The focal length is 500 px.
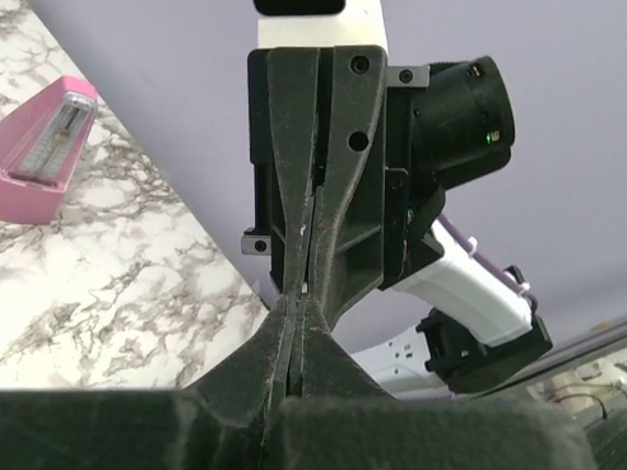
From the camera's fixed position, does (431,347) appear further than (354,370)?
Yes

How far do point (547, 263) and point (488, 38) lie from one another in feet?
1.121

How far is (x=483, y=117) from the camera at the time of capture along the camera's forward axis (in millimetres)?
286

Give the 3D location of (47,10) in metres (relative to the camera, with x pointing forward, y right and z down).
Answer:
(0.909, -0.481, -0.406)

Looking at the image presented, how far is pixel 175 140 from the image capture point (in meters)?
0.912

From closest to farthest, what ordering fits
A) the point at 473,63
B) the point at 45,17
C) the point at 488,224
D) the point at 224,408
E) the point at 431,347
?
1. the point at 224,408
2. the point at 473,63
3. the point at 431,347
4. the point at 488,224
5. the point at 45,17

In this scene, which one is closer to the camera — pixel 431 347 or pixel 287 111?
pixel 287 111

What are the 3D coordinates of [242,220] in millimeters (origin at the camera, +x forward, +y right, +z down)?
(921, -130, -25)

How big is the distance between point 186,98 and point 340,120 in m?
0.740

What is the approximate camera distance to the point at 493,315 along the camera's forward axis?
460 millimetres

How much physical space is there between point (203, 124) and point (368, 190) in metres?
0.717

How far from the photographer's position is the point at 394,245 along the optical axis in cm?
23.1

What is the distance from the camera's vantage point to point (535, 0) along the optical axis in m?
0.648

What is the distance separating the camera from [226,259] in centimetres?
90.9

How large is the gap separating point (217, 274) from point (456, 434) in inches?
33.94

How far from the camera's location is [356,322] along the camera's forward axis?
92.7cm

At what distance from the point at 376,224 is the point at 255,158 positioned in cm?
6.2

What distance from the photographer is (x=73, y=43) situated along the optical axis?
0.915 metres

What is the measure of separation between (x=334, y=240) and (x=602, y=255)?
69.3 cm

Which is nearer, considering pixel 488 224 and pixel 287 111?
pixel 287 111

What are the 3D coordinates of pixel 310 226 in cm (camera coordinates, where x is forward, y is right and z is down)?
(17.8, -0.1, -0.3)

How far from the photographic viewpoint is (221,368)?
91 millimetres

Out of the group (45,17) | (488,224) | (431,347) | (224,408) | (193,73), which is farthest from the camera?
(45,17)
